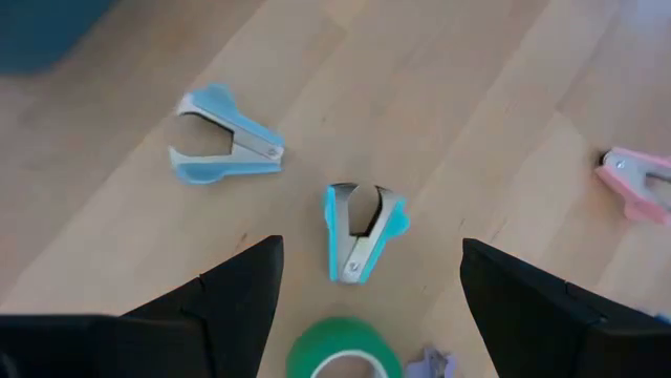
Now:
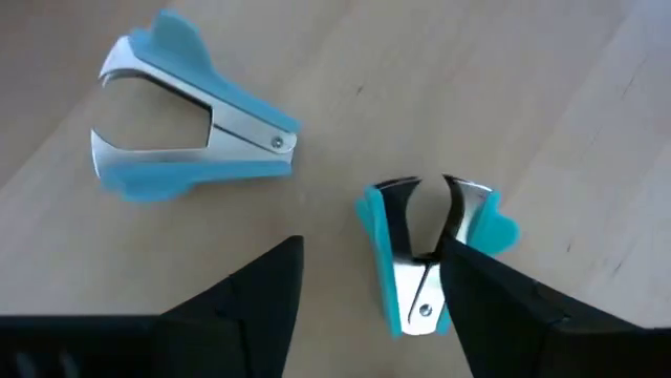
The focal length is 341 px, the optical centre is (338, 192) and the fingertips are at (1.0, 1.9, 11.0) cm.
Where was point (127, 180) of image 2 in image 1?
[189, 173]
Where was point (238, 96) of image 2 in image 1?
[249, 125]
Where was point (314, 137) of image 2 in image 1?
[295, 148]
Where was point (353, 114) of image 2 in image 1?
[321, 135]
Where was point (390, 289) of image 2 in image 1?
[333, 252]
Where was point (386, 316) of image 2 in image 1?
[328, 269]
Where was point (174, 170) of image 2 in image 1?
[216, 168]
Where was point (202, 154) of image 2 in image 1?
[229, 159]
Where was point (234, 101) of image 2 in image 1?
[247, 128]
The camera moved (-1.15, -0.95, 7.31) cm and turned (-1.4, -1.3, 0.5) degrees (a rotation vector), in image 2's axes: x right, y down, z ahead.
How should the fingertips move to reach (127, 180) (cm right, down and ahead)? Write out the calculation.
Same point in image 1: (189, 173)
Lens distortion: small
With the camera's turn undone = (189, 173) rotated by (1.4, 1.3, -0.5) degrees = (198, 166)
Shift in x = 198 - 127 = 71 px
Pixels from centre = 198 - 338 = -140 px
Depth = (focal length * move right - pixels from centre * move ahead) / shift = (341 * (-1.15) - (-140) * 7.31) / 71 = (-392.15 - (-1023.4)) / 71 = 631.25 / 71 = 8.9 cm
Right of the camera = (x - centre x) * depth / focal length = (127 - 338) * 8.9 / 341 = -5.5 cm
Down from the camera = (y - centre y) * depth / focal length = (180 - 192) * 8.9 / 341 = -0.3 cm
Offset = (right, down, depth) - fingertips = (-5.5, -0.3, 8.9) - (1.0, 1.9, 11.0) = (-6.5, -2.2, -2.1) cm
Between the fingers? no
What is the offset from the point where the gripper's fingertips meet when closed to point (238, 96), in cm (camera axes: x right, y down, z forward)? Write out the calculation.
Same point in image 1: (249, 125)
Lens distortion: small, but there's too little parallax to triangulate reliably
Depth by eye: about 9.7 cm
Right of the camera = (x - centre x) * depth / focal length = (238 - 338) * 9.7 / 341 = -2.8 cm
Down from the camera = (y - centre y) * depth / focal length = (96 - 192) * 9.7 / 341 = -2.7 cm
Offset = (right, down, depth) - fingertips = (-2.8, -2.7, 9.7) - (1.0, 1.9, 11.0) = (-3.8, -4.6, -1.3) cm
Between the fingers? no
